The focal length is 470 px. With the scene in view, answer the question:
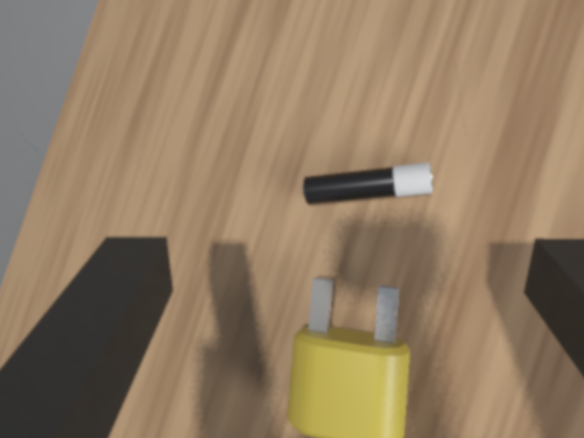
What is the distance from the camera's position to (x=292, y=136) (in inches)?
7.05

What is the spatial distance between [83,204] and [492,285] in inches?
6.46

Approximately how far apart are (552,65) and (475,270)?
7.4cm

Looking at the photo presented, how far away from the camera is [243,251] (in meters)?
0.183

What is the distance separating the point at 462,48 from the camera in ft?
0.534

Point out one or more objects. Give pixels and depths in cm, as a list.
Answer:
- charger [350,375]: 14.8 cm
- battery [368,184]: 16.0 cm

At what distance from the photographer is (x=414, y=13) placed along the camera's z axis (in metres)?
0.168

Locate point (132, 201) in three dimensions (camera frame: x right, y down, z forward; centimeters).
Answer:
(-6.6, -0.8, 19.7)

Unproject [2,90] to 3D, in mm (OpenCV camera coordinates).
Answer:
(-134, -60, 219)

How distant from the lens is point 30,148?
0.700 ft

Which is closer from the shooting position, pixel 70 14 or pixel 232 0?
pixel 232 0

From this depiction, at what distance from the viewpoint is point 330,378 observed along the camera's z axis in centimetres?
15.0

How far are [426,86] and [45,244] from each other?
17.0 cm

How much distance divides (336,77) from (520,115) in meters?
0.066

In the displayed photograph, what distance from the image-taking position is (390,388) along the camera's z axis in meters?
0.147

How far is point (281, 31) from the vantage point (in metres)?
0.181
